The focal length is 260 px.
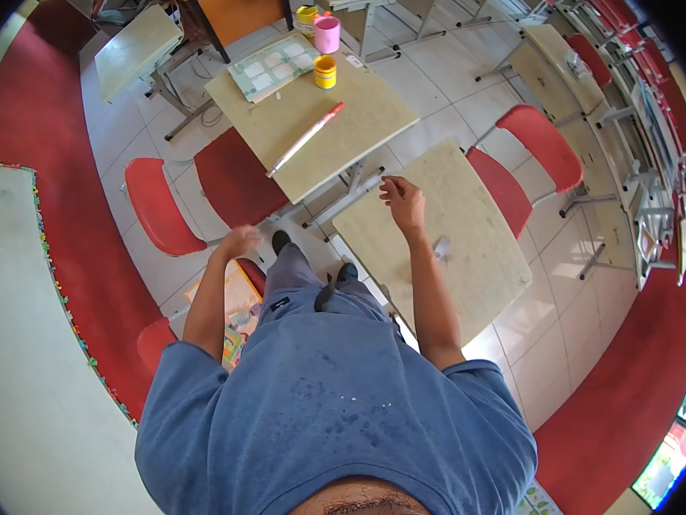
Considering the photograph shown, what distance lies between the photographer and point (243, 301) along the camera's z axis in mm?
1068

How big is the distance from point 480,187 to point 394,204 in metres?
0.50

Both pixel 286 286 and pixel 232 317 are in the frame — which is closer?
pixel 286 286

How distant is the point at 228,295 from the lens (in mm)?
1059

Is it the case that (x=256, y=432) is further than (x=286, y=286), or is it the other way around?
(x=286, y=286)

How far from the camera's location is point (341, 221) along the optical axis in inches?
31.20

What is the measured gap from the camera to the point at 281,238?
147.0cm

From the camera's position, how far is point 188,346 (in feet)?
1.03

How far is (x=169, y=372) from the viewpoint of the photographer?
0.832 ft

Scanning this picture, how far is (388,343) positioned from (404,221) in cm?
22.9

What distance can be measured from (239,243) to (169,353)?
332 millimetres

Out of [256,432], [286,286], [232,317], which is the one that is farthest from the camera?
[232,317]

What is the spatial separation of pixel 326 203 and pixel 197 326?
115.5 centimetres

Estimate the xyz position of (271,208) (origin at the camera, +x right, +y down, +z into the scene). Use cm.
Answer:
(-29.0, -20.2, 103.8)

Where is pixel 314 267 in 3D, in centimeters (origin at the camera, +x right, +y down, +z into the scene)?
(-16.7, 5.9, 155.3)

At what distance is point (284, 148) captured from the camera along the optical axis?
74.1cm

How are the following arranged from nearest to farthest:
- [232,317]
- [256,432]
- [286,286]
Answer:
[256,432] → [286,286] → [232,317]

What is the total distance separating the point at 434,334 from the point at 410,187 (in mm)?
277

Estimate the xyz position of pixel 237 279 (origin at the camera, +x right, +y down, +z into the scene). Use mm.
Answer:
(-454, 92, 1069)

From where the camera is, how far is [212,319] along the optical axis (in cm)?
43.7

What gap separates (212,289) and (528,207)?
1.44 m

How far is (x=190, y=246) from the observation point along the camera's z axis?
855mm
